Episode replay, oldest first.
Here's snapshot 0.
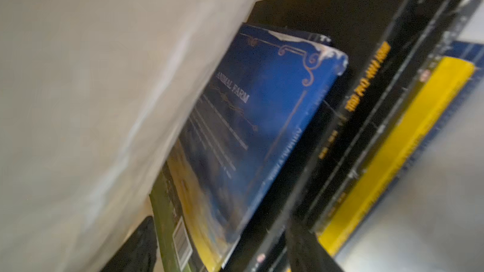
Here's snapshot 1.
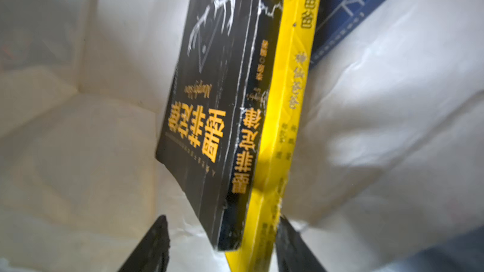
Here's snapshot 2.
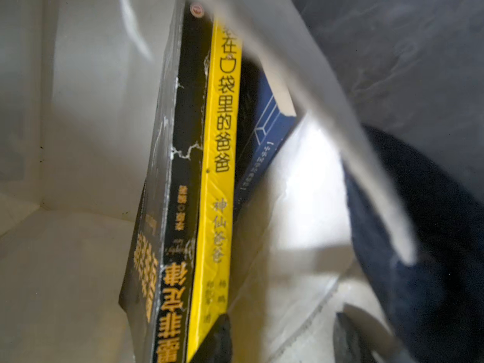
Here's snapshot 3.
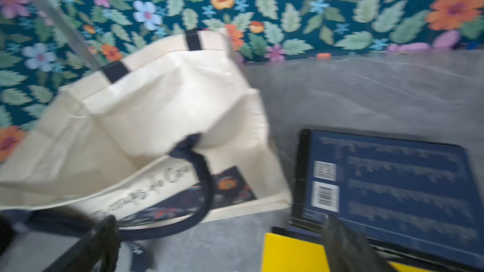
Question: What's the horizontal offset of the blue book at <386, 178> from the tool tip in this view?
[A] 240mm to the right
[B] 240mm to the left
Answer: [A] 240mm to the right

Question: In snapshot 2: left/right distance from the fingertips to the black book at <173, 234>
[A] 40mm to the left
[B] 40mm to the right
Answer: [A] 40mm to the left

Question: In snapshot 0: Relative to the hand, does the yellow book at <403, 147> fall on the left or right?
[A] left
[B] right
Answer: [B] right

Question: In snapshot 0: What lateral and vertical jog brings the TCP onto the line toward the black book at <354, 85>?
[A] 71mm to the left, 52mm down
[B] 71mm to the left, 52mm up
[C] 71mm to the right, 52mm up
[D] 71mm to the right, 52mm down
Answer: [C] 71mm to the right, 52mm up

